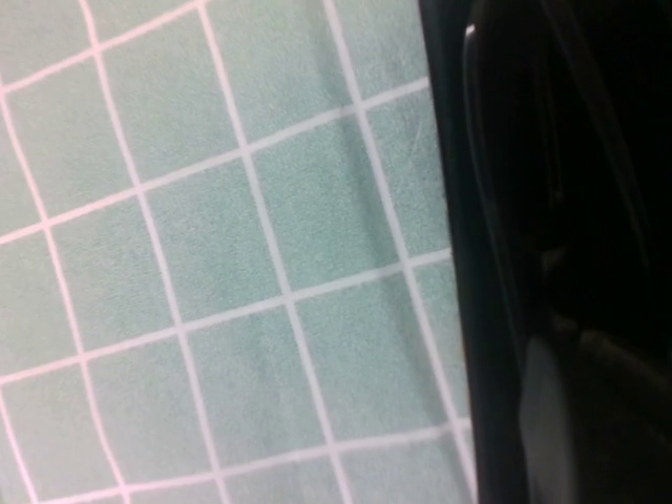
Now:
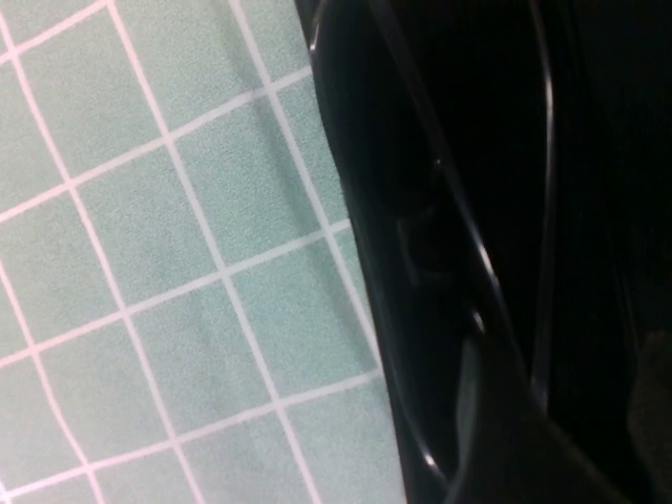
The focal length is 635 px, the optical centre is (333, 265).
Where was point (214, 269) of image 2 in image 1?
[279, 293]
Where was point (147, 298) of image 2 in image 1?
[205, 317]
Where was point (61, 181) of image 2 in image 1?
[130, 185]
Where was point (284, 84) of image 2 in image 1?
[375, 103]
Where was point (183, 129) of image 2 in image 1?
[262, 142]
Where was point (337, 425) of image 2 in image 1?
[396, 480]
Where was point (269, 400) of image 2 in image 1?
[323, 442]
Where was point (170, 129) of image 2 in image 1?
[249, 141]
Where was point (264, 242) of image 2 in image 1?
[335, 269]
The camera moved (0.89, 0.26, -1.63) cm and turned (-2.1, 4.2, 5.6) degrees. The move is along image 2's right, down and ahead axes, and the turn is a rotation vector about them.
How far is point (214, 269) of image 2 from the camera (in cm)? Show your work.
Match in image 1: (279, 293)
Lens distortion: small
Corrected for the turn = (279, 293) rotated by (2.1, -4.2, -5.6) degrees = (234, 277)
Shift in x = 234 - 214 = 20 px
Pixels from centre = 234 - 333 = -99 px
Depth = (focal length * move right - pixels from centre * move ahead) / shift = (635 * 0.89 - (-99) * (-1.63)) / 20 = (565.15 - 161.37) / 20 = 403.78 / 20 = 20.2 cm
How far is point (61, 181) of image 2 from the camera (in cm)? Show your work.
Match in image 1: (130, 185)
Lens distortion: small
Corrected for the turn = (130, 185) rotated by (2.1, -4.2, -5.6) degrees = (68, 182)
Shift in x = 68 - 61 = 7 px, too small to triangulate
Estimated depth ≈ 21.7 cm
